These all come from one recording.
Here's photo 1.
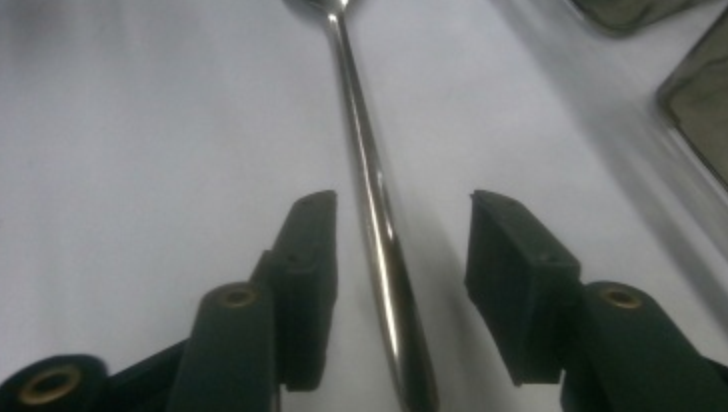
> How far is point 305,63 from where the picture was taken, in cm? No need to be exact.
approx. 15 cm
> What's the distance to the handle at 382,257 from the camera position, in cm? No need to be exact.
approx. 12 cm
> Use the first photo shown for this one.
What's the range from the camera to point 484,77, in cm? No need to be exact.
approx. 15 cm
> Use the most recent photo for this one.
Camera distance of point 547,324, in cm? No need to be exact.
approx. 7 cm
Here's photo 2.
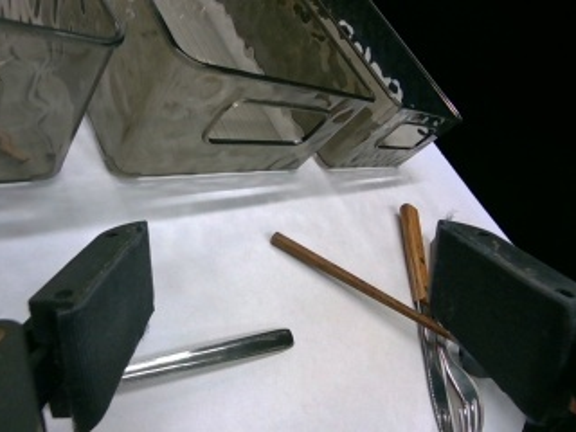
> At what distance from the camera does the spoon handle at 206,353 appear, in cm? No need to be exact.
approx. 17 cm
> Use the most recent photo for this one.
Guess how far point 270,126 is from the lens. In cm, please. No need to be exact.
approx. 31 cm
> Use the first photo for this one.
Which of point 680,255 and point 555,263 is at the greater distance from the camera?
point 680,255
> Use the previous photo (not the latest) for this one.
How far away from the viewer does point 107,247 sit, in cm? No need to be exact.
approx. 13 cm
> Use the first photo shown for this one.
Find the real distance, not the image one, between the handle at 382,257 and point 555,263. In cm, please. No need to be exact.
approx. 6 cm
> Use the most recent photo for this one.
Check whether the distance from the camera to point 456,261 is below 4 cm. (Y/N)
N
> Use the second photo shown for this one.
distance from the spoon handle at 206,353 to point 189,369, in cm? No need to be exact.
approx. 1 cm
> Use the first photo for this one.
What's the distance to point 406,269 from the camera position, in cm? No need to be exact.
approx. 12 cm
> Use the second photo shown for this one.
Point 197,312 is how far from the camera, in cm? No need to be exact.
approx. 18 cm
